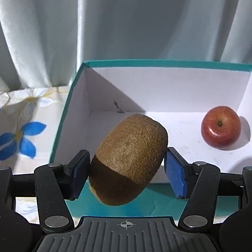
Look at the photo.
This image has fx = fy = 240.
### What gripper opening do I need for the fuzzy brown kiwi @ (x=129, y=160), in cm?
3.8 centimetres

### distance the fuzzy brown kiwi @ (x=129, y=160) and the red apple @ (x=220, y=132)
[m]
0.243 metres

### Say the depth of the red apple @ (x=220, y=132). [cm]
32.7 centimetres

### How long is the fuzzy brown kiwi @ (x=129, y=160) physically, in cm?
6.0 centimetres

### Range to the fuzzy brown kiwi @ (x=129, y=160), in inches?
5.1 inches

